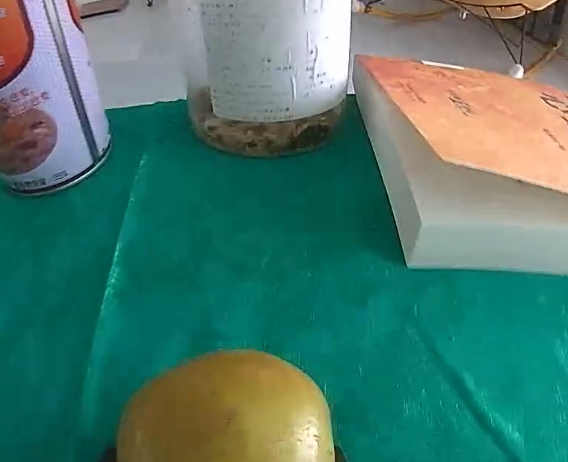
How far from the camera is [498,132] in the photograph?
17.8 centimetres

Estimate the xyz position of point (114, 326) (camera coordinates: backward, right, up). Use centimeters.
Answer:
(-14.9, -5.8, -3.2)

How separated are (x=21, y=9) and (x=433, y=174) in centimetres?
16.8

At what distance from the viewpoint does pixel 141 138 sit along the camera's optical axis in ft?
0.756

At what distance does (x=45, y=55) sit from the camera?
160 mm

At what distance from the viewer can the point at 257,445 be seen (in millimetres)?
79

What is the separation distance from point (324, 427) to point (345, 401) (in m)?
0.046

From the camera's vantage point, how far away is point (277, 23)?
0.562ft

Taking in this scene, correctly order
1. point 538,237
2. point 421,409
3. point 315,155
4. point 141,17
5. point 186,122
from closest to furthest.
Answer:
point 421,409, point 538,237, point 315,155, point 186,122, point 141,17

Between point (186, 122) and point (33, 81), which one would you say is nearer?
point (33, 81)

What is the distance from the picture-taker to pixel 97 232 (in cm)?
18.1

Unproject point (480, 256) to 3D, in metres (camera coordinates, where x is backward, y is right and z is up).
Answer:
(-0.165, 0.075, -0.006)

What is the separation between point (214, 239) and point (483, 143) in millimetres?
111

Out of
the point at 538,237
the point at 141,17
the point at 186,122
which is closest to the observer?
the point at 538,237

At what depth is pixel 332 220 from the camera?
18.7cm

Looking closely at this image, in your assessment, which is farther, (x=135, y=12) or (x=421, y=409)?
(x=135, y=12)

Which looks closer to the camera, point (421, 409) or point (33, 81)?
point (421, 409)

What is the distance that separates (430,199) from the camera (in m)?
0.162

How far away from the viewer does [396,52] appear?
4.731 ft

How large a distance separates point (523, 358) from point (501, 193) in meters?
0.062

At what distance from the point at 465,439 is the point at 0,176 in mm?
227

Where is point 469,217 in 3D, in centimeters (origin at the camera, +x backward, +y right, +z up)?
(-15.7, 6.7, 0.7)
